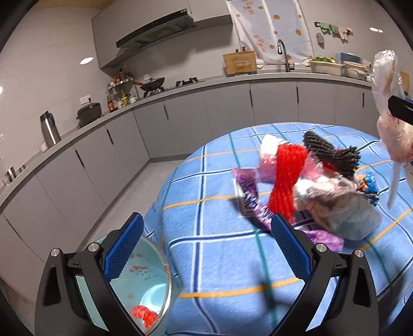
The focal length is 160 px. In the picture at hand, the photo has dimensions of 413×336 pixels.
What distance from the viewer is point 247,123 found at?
1.406m

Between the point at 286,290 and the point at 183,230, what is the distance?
0.162 metres

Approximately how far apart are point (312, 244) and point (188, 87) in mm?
1486

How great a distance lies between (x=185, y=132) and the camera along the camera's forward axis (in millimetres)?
1588

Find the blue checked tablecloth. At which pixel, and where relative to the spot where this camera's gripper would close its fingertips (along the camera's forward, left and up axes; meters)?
(220, 246), offset (0.056, -0.017, -0.062)

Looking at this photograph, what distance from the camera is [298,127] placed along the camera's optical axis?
18.30 inches

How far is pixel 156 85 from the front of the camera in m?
1.565

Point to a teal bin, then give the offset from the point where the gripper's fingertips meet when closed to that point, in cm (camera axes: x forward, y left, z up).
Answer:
(144,292), offset (18.8, 17.1, -30.4)

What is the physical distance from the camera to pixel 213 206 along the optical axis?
0.821ft

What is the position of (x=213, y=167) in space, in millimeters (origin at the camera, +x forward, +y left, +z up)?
(352, -14, 5)

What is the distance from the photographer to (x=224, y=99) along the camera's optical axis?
4.338 ft

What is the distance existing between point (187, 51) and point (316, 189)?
2.073 metres

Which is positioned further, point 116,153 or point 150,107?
point 150,107

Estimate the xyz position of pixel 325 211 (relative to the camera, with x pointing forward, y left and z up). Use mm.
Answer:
(155, -148, -52)

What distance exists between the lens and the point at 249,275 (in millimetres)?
142

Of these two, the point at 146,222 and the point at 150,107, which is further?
the point at 150,107

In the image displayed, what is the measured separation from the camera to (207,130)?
1.528m

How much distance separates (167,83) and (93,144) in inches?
49.60

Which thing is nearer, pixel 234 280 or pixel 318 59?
pixel 234 280
